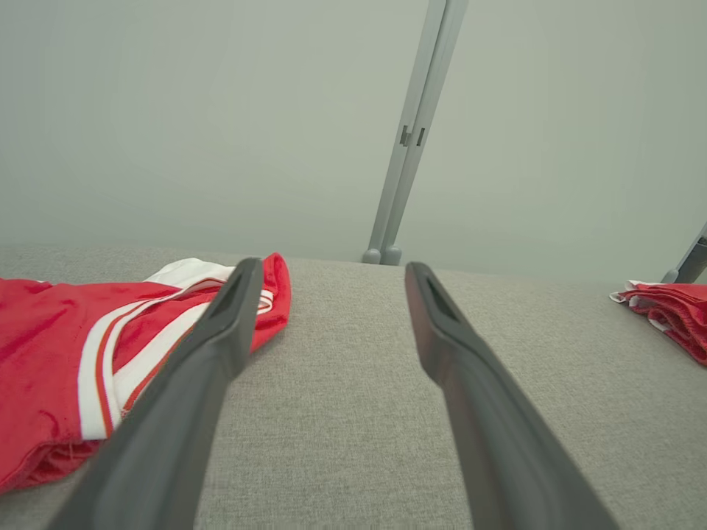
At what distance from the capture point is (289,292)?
0.303 meters

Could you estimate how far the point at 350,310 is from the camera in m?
0.336

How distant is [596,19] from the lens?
0.659 meters

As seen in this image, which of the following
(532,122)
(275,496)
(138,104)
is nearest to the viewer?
(275,496)

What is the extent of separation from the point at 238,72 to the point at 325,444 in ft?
1.782

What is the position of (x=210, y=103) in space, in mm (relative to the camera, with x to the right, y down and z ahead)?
(-227, -259, 544)

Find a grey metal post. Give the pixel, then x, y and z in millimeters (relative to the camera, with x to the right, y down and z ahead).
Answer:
[412,133], at (108, -247, 674)

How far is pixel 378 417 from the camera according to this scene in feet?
0.789

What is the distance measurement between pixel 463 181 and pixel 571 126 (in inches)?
9.86

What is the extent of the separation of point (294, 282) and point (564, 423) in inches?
9.92

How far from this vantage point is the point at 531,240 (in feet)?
2.914

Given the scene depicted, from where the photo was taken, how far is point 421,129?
0.676 m

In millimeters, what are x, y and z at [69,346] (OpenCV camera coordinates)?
(-152, 44, 178)

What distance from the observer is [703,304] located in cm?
40.3

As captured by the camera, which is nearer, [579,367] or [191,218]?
[579,367]

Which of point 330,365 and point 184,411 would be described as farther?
point 330,365

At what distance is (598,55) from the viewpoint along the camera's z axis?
69.6 cm

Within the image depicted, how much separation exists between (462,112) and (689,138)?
609 millimetres
